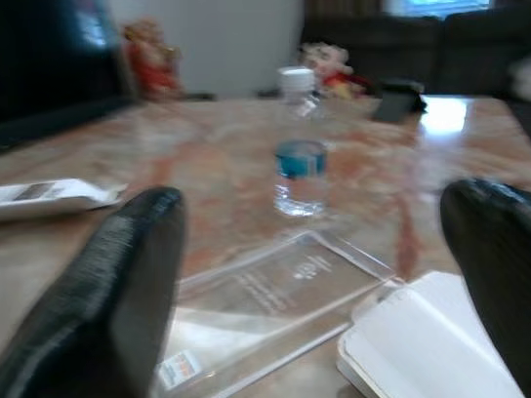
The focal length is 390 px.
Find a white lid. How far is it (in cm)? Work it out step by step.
Pixel: (296, 78)
Endpoints: (279, 79), (314, 79)
Size in the image = 314 - 279 = 35 px
Physical size ~ 3.0 cm
Depth = focal length * physical size / size in the image = 390 * 3.0 / 35 = 33.4 cm
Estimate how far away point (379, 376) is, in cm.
20.1
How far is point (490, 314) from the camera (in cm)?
8.3
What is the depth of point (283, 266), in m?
0.313
